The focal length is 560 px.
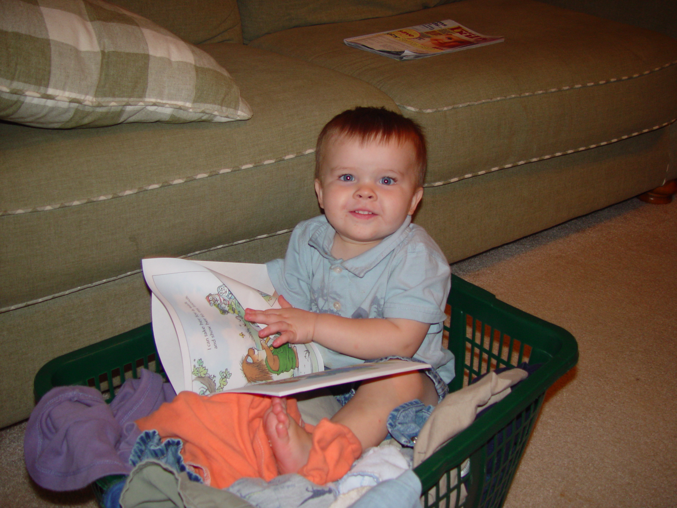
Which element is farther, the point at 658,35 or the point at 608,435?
the point at 658,35

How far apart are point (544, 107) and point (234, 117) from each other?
648 mm

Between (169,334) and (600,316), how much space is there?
85 centimetres

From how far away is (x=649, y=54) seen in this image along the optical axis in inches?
51.8

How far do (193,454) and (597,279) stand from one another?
39.1 inches

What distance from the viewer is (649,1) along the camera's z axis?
5.01 ft

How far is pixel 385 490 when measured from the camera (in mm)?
472

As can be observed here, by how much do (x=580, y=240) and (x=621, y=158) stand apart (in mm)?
227

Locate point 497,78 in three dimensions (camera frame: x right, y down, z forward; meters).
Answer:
(0.31, -0.35, 1.11)

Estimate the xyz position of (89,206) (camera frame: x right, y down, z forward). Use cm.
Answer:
(-33, -6, 74)

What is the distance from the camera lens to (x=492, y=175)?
1.20 meters

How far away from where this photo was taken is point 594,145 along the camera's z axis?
1280mm

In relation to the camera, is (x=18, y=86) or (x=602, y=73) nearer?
(x=18, y=86)

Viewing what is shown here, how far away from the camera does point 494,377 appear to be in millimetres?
628

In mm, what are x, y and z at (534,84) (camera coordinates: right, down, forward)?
(394, -341, 1137)

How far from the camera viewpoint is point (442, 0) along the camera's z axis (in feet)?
5.60

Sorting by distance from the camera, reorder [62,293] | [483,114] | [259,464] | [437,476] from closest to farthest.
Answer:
[437,476]
[259,464]
[62,293]
[483,114]

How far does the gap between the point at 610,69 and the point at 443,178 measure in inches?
19.5

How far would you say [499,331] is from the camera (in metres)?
0.80

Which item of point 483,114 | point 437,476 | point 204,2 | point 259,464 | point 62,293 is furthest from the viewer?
point 204,2

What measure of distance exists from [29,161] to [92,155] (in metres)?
0.07

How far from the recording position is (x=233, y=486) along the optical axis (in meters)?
0.58

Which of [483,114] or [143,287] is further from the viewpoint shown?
[483,114]
